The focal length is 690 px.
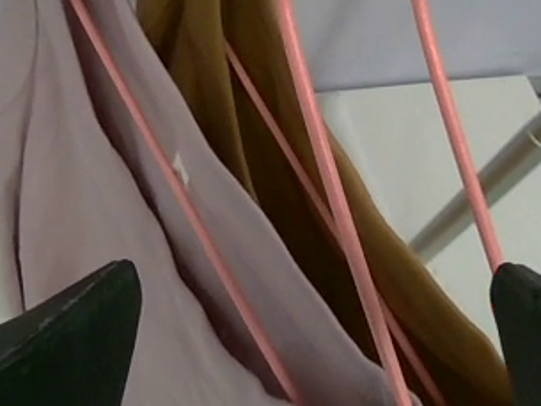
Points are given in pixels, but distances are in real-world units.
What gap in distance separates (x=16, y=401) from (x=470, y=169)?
0.141 meters

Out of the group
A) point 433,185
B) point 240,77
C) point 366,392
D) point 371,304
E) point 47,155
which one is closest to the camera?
point 371,304

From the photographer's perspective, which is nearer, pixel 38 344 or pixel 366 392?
pixel 38 344

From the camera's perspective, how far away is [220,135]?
0.292 meters

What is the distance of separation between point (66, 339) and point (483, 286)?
581mm

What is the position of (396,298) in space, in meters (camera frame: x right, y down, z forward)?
(0.046, 0.035, 0.247)

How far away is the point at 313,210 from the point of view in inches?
11.17

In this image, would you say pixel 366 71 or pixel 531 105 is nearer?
pixel 366 71

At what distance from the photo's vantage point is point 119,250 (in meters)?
0.332

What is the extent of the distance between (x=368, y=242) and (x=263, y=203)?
0.066m

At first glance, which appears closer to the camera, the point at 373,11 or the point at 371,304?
the point at 371,304

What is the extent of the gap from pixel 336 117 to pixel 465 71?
0.181 meters

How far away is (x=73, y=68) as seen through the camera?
296 millimetres

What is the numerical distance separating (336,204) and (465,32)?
557 millimetres

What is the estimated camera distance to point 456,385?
238 mm

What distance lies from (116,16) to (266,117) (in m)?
0.071

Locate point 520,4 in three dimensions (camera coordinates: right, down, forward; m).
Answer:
(0.248, -0.197, 0.662)

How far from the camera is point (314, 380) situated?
0.230 metres

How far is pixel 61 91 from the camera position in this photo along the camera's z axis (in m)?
0.318

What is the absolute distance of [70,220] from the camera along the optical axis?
0.377 metres

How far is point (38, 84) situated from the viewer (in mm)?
335

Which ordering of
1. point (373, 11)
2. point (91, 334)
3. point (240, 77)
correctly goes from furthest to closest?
1. point (373, 11)
2. point (240, 77)
3. point (91, 334)

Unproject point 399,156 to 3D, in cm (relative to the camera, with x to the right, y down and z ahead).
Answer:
(13.0, -4.6, 68.5)
